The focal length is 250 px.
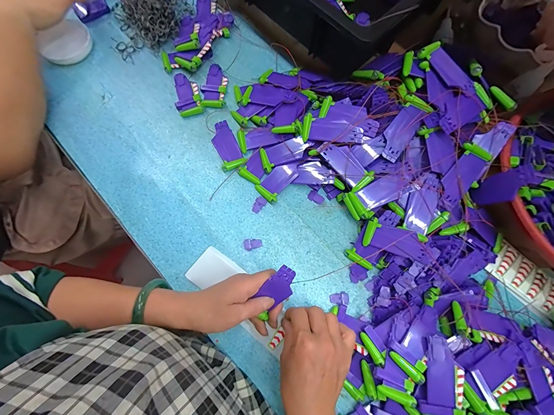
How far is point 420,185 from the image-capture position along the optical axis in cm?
36.6

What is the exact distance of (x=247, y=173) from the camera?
41.0cm

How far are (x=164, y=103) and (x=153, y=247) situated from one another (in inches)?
10.08

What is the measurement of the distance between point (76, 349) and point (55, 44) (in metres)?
0.558

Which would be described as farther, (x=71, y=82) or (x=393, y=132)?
(x=71, y=82)

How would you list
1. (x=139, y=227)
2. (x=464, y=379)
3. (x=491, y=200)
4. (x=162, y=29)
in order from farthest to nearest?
(x=162, y=29), (x=139, y=227), (x=491, y=200), (x=464, y=379)

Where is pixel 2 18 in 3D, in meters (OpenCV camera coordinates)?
(-0.385, -0.265, 0.355)

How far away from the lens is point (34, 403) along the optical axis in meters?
0.169

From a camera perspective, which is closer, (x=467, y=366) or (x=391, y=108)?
(x=467, y=366)

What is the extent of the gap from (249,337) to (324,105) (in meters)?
0.354

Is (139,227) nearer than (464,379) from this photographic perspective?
No

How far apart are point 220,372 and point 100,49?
591mm

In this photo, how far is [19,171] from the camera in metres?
0.400

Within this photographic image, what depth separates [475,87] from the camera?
1.136 feet

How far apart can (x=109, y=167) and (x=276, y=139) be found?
279mm

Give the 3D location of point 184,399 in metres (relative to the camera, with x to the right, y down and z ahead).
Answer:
(-0.078, 0.163, 0.214)

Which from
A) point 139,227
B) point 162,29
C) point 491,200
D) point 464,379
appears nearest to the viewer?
point 464,379

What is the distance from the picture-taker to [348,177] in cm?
37.6

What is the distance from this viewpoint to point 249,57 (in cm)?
47.6

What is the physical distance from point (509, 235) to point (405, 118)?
0.237m

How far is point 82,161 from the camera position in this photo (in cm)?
42.0

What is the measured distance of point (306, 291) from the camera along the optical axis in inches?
14.61

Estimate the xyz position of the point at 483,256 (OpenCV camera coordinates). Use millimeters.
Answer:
(300, 71, 368)
